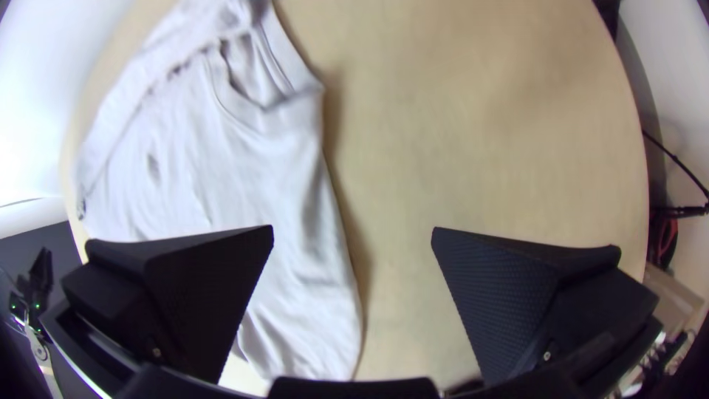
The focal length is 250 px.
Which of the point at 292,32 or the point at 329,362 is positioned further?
the point at 329,362

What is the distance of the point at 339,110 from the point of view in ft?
0.596

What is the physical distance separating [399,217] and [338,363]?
0.176 metres

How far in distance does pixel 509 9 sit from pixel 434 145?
0.132 m

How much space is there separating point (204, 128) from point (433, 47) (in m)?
0.208

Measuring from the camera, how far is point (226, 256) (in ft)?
0.224

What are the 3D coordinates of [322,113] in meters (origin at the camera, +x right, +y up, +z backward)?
(-0.023, 0.041, -0.184)

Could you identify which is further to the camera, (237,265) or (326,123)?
(326,123)

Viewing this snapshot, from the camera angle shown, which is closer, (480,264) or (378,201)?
(480,264)

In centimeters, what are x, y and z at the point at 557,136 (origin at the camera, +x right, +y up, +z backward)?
(15.9, 2.5, -14.9)

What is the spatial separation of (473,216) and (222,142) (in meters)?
0.215

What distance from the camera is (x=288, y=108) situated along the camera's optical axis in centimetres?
18.9

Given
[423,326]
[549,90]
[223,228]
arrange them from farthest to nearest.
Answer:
[223,228] → [423,326] → [549,90]

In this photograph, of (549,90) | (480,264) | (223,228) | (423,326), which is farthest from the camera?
(223,228)

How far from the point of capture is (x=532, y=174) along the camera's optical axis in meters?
0.156

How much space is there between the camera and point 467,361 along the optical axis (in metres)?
0.180

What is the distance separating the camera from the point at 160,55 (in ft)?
0.705

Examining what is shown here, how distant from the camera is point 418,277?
7.20 inches

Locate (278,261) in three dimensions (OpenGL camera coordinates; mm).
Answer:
(-65, -81, -204)

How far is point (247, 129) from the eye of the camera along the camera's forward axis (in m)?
0.198

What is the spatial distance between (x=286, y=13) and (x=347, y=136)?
120 mm

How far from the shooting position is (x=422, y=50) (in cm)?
16.4

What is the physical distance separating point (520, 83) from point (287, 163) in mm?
189
